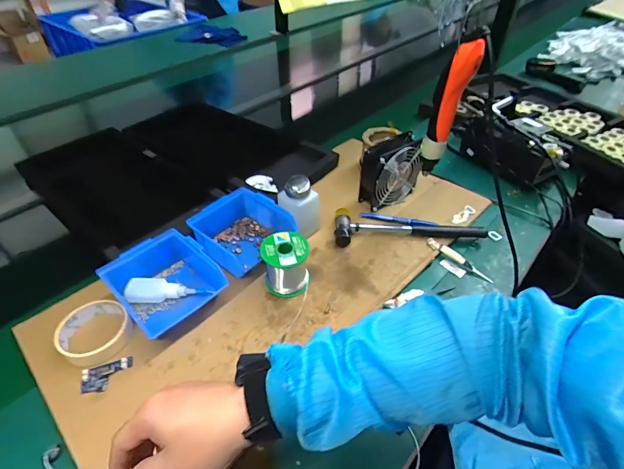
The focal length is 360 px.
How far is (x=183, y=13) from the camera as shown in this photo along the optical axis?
1.621 metres

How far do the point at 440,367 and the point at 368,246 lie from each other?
0.333 meters

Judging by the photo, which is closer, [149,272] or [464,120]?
[149,272]

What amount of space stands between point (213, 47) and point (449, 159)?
1060 mm

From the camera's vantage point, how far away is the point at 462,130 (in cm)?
77.1

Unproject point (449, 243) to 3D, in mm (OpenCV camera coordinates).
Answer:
(232, 15, 612)

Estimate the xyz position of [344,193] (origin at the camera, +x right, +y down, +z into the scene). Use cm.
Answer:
(6.4, -8.2, 72.4)

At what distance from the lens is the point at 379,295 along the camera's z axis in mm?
537

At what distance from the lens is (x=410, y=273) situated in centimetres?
56.5

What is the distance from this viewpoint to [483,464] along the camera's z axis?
1.658 feet

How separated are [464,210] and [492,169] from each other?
0.483 feet

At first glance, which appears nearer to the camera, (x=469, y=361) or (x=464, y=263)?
(x=469, y=361)

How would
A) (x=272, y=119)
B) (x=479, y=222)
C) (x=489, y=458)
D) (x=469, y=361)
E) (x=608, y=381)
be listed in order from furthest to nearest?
(x=272, y=119)
(x=479, y=222)
(x=489, y=458)
(x=469, y=361)
(x=608, y=381)

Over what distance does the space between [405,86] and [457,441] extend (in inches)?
49.73

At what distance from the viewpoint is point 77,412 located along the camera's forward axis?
16.47 inches

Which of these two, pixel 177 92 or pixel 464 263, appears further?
pixel 177 92

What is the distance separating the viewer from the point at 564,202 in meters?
0.677

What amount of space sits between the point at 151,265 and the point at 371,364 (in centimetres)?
39.7

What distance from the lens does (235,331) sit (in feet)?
1.635

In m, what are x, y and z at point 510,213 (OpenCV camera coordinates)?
(0.364, -0.038, 0.667)

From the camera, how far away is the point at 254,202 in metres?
0.617

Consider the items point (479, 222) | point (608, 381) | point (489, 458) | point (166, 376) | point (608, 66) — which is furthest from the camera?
point (608, 66)

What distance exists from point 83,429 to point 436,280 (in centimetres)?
49.9
